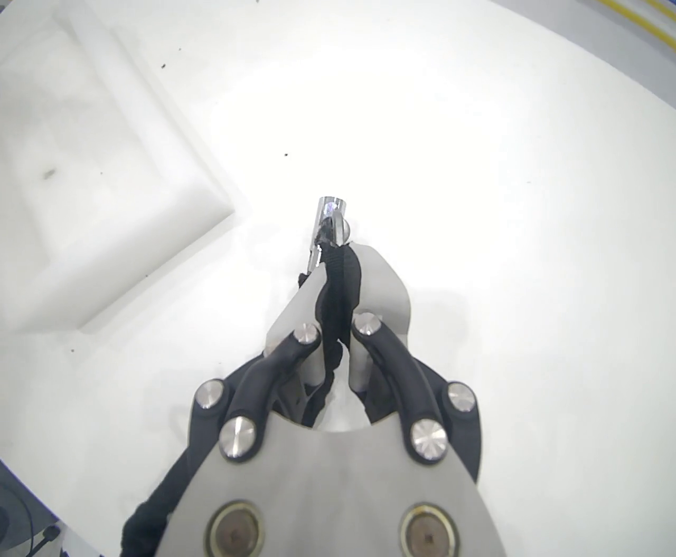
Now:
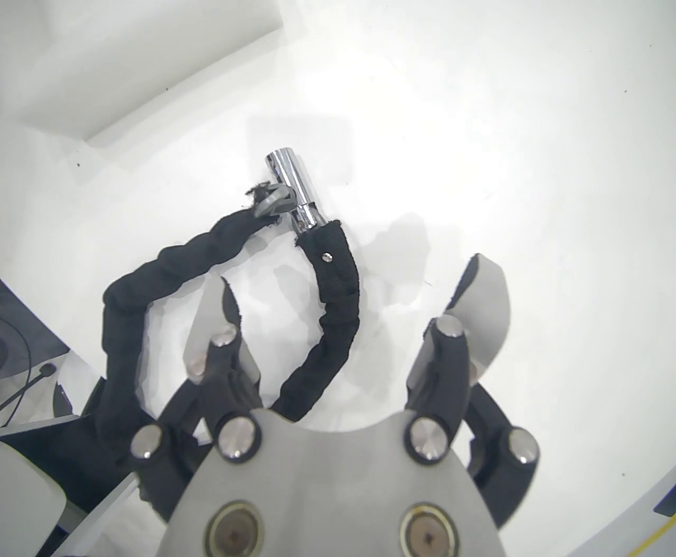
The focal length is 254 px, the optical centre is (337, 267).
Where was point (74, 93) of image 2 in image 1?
[66, 301]
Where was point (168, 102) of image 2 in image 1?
[148, 286]
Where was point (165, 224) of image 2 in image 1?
[151, 392]
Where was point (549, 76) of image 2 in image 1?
[452, 194]
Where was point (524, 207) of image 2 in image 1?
[470, 302]
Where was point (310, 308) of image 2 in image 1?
hidden
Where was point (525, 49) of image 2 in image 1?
[425, 181]
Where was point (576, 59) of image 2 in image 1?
[470, 175]
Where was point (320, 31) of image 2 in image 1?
[263, 209]
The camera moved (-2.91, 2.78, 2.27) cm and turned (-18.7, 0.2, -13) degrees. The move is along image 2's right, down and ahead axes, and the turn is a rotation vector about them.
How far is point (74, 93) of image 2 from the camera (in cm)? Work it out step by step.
In image 1: (66, 301)
Lens distortion: too large to triangulate
Estimated depth ≈ 12.1 cm
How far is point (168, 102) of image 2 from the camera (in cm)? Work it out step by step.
In image 1: (148, 286)
Lens distortion: too large to triangulate
Estimated depth ≈ 15.5 cm
